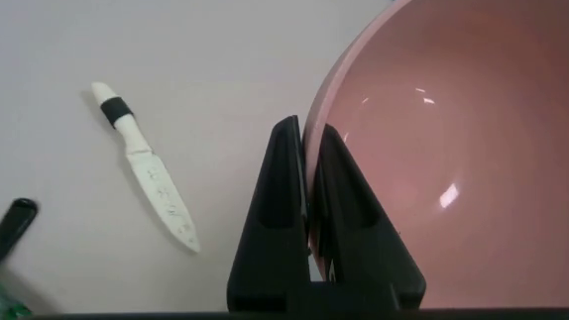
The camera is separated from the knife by 30 cm.
